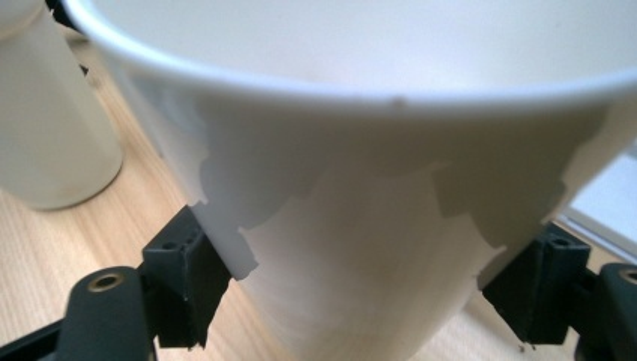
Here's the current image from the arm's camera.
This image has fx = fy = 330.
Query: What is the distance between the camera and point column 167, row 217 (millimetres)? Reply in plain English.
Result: In this image, the depth of point column 167, row 217 is roughly 207 millimetres.
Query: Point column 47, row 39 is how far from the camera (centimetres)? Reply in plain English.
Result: The camera is separated from point column 47, row 39 by 16.5 centimetres.
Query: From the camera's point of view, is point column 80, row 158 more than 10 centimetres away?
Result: Yes.
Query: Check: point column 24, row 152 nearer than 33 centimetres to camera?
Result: Yes.
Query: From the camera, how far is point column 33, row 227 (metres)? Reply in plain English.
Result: The distance between the lens and point column 33, row 227 is 0.202 metres.
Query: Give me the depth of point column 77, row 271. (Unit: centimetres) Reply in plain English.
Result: The range from the camera to point column 77, row 271 is 18.4 centimetres.
